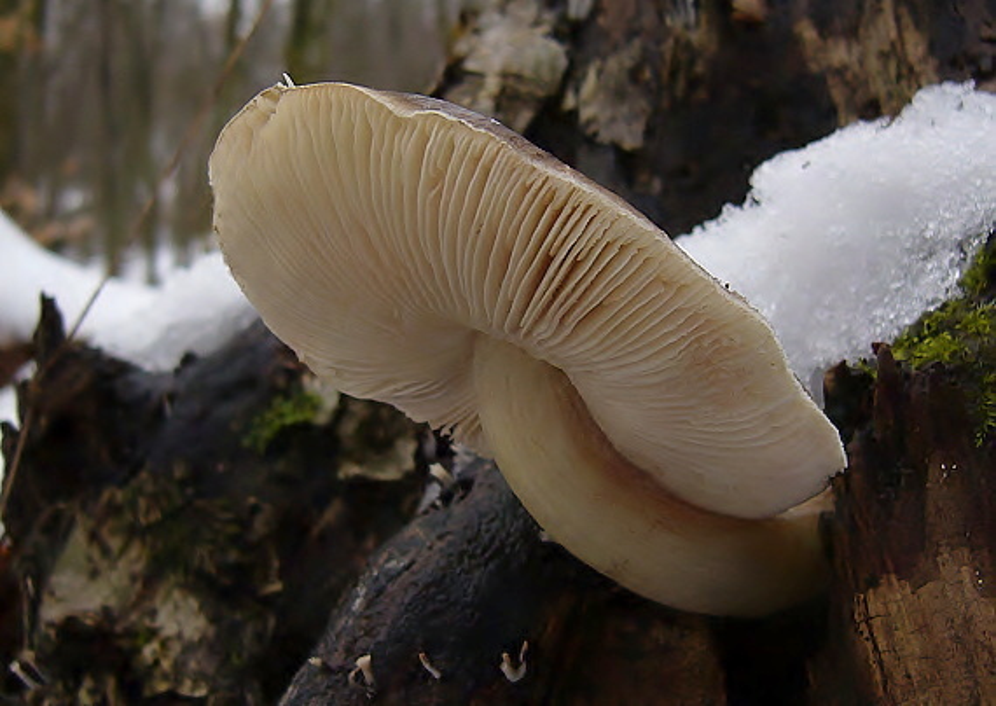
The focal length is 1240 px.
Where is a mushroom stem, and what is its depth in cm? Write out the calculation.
Position in the image: (631, 504)
Endpoints: (477, 399), (788, 605)
Size in pixels = √((788 − 477)² + (605 − 399)²) = 373 px
Real size ≈ 5.2 cm
Depth = focal length × real size / size in pixels = 1240 × 5.2 / 373 = 17.3 cm
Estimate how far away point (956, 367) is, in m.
0.16
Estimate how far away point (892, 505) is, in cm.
16.0
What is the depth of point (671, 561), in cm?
17.1
